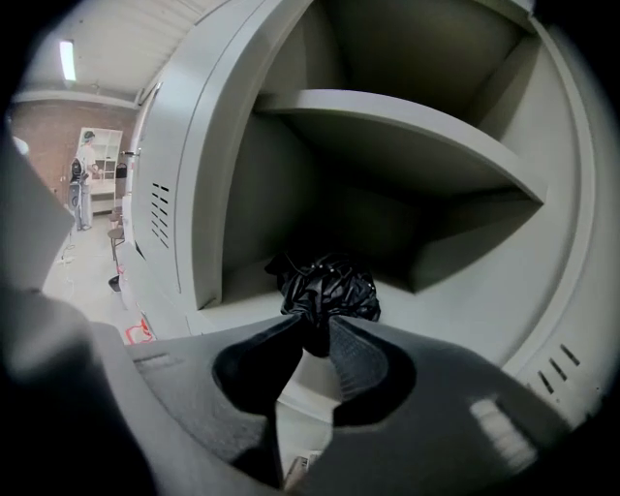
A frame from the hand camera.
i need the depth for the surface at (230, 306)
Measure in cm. Maybe 13.7 centimetres.
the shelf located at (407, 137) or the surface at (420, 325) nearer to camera Going with the shelf located at (407, 137).
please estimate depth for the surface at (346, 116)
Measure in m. Its depth is about 0.090 metres.
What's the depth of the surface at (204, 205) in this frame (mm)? Roughly 90 millimetres.
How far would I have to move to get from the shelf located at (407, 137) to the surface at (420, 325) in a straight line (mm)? Straight line: 252 millimetres.
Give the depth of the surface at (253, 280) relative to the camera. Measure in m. Looks like 0.182 metres.
